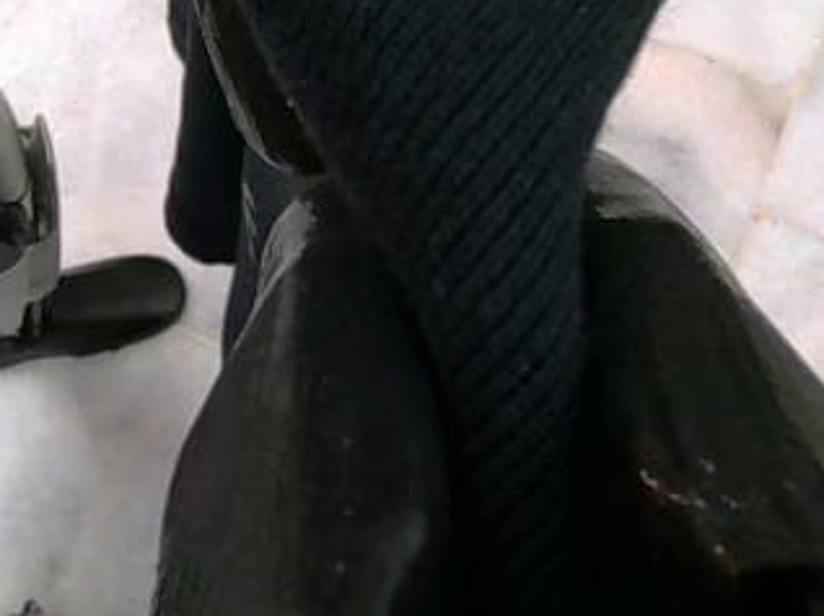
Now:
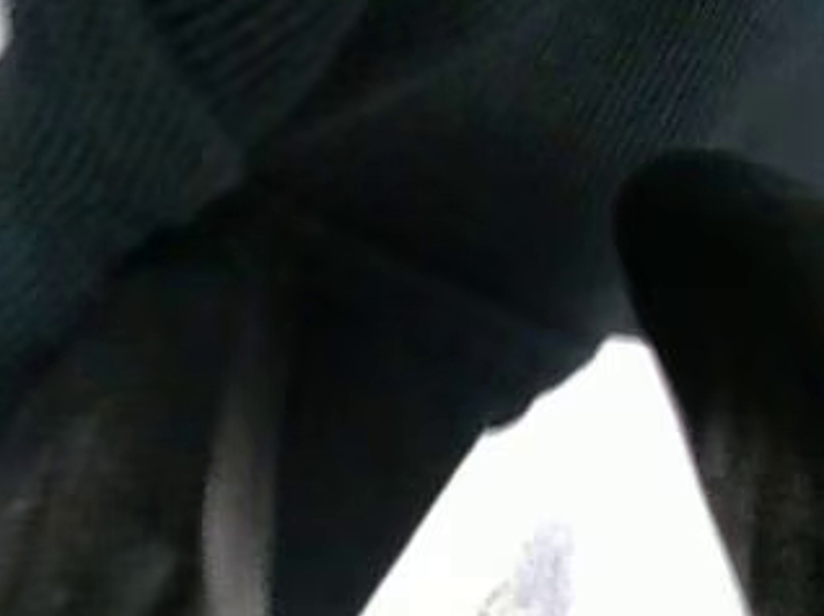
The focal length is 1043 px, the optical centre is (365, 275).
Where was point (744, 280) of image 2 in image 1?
on the gripper
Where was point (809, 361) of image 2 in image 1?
on the gripper
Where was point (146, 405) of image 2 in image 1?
on the gripper
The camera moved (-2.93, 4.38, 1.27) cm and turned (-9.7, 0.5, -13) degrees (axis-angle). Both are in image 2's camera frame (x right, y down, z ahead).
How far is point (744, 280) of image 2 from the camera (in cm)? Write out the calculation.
In image 1: it moves with the camera, so can't triangulate
Estimated depth ~ 7.7 cm
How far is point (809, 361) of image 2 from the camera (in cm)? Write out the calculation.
In image 1: it moves with the camera, so can't triangulate
Estimated depth ~ 6.7 cm
